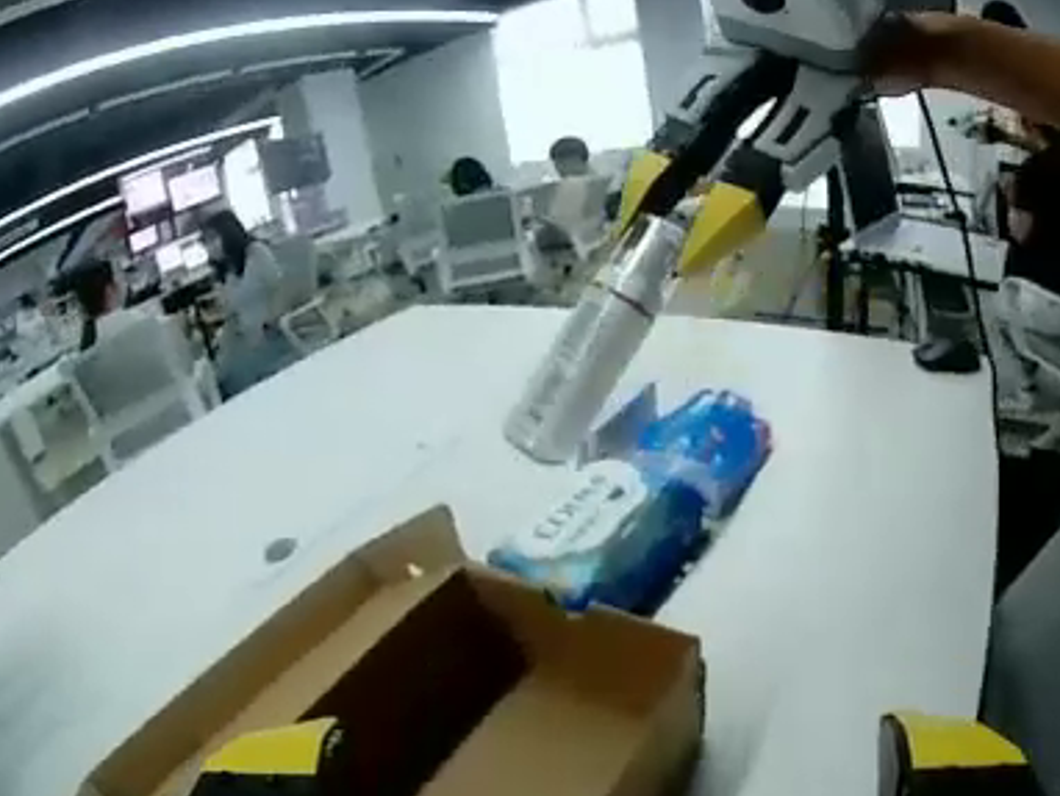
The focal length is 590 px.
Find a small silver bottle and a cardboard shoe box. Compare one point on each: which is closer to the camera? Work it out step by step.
Small silver bottle: pixel (606, 328), depth ≈ 24.6 cm
Cardboard shoe box: pixel (581, 703), depth ≈ 34.7 cm
Comparison: 24.6 < 34.7
Closer: small silver bottle
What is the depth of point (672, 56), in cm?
419.3
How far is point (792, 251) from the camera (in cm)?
272.0
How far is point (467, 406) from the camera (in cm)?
75.3
